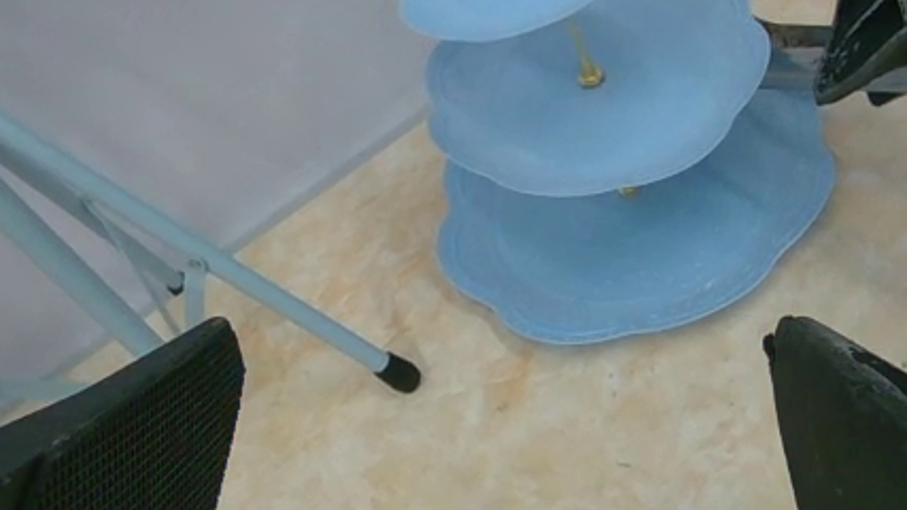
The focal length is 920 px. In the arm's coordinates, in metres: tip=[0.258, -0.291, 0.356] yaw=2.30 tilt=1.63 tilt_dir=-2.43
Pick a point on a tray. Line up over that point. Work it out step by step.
Tray: pixel (593, 268)
Where the gripper would land: below the image
Gap right in the image ≈ -0.048 m
Gap up in the image ≈ 0.292 m
Image right, in the arm's axes = (cos(yaw), sin(yaw)) = (cos(2.30), sin(2.30)) = (-0.666, 0.746)
Image up, in the arm's axes = (-sin(yaw), cos(yaw)) = (-0.746, -0.666)
Move = gap right × image right + gap up × image up = -0.048 × (-0.666, 0.746) + 0.292 × (-0.746, -0.666) = (-0.186, -0.230) m
Target = tip + move = (0.258, -0.291) + (-0.186, -0.230) = (0.072, -0.521) m
Length of the move = √((-0.186)² + (-0.230)²) = 0.296 m
Lined up before the move (within 0.02 m)? 0.296 ≥ 0.02, so no
